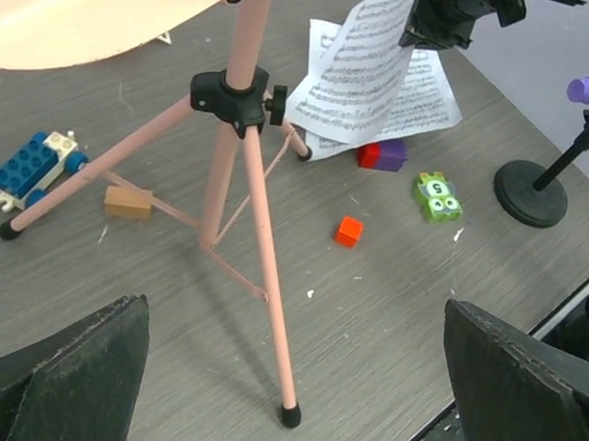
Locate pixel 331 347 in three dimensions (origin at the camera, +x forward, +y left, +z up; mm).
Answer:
(602, -41, -141)

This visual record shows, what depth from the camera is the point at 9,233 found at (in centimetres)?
57.3

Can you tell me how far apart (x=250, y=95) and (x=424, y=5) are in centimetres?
31.0

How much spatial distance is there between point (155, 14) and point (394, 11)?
0.560 meters

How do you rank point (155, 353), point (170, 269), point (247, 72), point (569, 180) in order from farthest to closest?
point (569, 180) > point (170, 269) > point (155, 353) > point (247, 72)

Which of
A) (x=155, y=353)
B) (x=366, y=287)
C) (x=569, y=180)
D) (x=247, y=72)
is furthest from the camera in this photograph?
(x=569, y=180)

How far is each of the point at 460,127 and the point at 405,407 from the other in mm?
454

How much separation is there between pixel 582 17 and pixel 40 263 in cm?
79.6

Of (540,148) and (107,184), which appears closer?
(107,184)

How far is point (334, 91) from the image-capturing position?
785mm

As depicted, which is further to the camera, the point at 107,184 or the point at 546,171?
the point at 546,171

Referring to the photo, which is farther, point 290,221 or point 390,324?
point 290,221

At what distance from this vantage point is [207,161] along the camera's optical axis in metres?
0.697

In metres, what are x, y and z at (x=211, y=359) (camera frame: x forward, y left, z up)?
(0.564, 0.086, -0.145)

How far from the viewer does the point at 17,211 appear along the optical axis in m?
0.601

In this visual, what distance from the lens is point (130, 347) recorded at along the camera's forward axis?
133 millimetres

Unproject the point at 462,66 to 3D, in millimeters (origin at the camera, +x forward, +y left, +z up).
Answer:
(925, -284, 261)

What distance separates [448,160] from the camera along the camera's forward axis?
2.620 feet

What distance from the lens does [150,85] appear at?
0.743m

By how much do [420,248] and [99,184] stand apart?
0.404 meters

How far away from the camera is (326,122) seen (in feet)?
2.505

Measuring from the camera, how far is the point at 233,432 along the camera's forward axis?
530 millimetres

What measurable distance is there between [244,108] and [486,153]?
1.776 ft
